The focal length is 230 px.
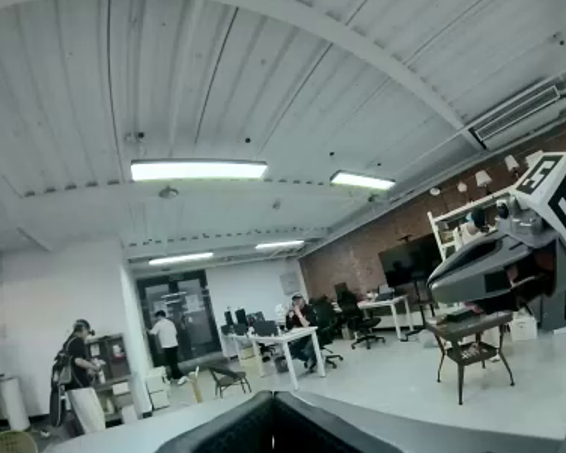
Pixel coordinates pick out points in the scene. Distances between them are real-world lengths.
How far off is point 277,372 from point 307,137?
3.641 metres

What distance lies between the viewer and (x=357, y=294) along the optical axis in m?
5.116

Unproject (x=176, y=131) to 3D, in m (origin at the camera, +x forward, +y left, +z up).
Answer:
(1.920, 0.925, 0.883)

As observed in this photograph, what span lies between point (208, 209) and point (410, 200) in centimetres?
378.3

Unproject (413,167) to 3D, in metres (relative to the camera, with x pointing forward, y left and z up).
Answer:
(3.654, -2.182, 1.061)

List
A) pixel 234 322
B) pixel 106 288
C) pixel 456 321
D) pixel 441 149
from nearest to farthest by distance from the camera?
1. pixel 456 321
2. pixel 106 288
3. pixel 441 149
4. pixel 234 322

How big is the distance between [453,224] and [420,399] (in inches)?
119.63

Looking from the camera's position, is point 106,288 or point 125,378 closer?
point 125,378

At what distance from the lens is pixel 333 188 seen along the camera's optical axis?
3.848 m

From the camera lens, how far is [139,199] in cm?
227.3

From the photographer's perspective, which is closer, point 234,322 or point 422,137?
point 422,137

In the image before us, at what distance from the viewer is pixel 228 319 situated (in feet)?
14.949

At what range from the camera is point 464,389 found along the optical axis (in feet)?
4.662

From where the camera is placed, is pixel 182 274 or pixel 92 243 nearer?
pixel 92 243

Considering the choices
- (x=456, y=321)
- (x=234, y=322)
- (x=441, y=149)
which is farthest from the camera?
(x=234, y=322)

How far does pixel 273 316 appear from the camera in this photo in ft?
16.396

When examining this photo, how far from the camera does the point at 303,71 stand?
5.732ft

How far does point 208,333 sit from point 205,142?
4.221m

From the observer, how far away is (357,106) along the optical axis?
7.315 feet

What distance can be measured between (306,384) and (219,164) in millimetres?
2918

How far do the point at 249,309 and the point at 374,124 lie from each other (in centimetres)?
425.1

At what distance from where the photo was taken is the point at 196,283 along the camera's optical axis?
16.599 feet

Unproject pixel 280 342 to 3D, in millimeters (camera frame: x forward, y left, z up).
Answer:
(2703, 18, -1510)
